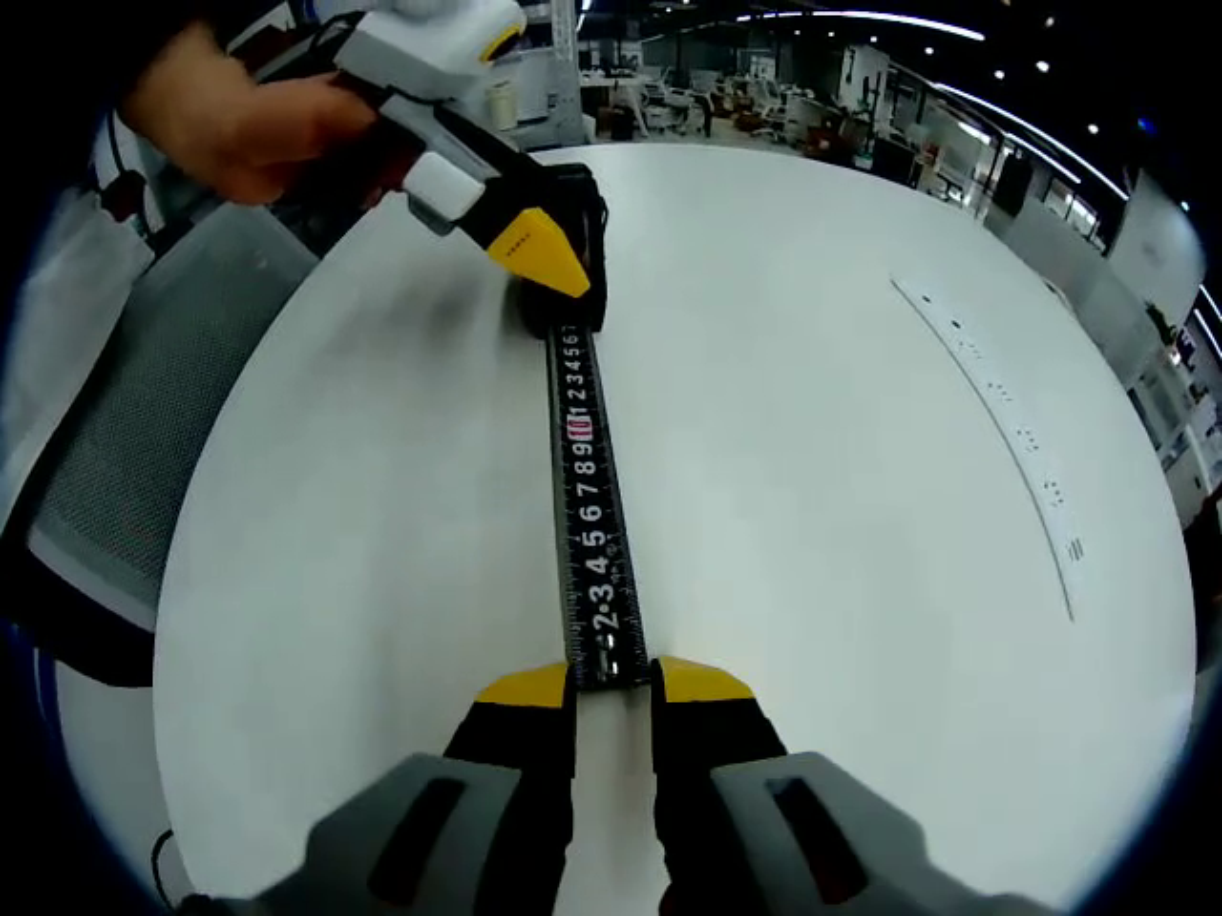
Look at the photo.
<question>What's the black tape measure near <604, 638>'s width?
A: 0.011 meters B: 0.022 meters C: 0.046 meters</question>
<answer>B</answer>
